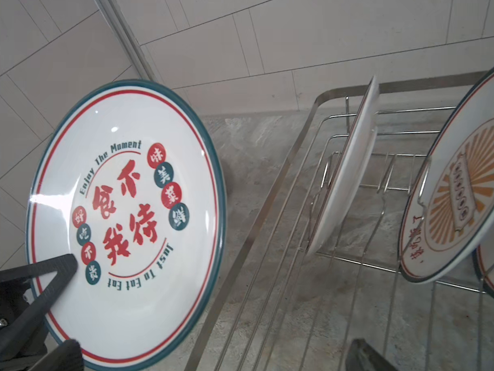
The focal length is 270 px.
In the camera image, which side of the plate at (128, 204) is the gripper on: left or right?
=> right
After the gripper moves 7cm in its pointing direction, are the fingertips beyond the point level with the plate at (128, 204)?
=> No.
